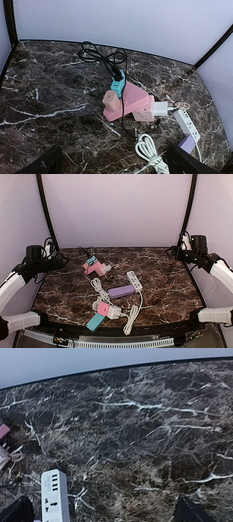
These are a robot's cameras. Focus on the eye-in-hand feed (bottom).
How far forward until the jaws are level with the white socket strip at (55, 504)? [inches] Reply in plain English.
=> That'd be 6.6 inches.
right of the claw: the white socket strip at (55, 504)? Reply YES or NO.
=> NO
